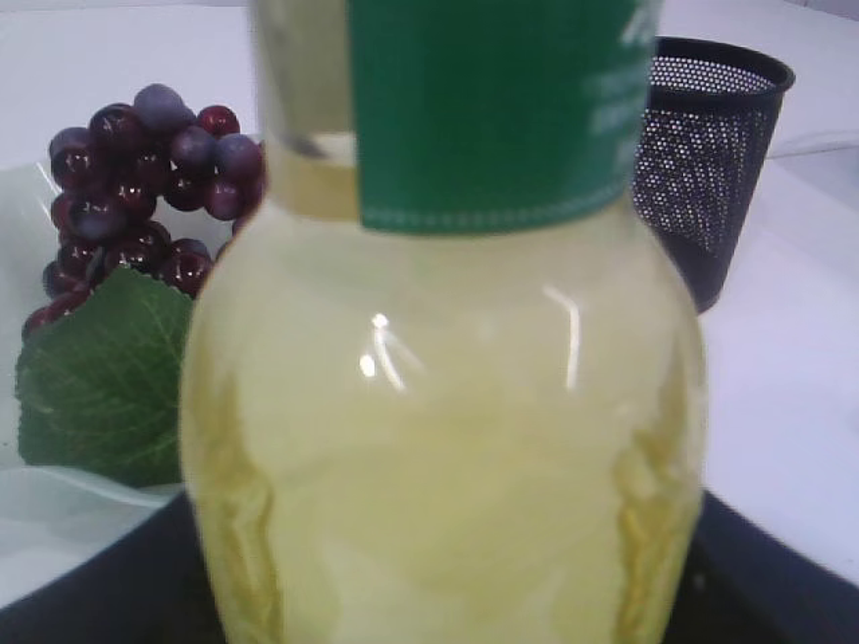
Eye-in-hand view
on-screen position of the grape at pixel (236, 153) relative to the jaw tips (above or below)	Above
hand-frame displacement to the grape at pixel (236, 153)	Left by 0.077m, up by 0.034m, forward by 0.156m
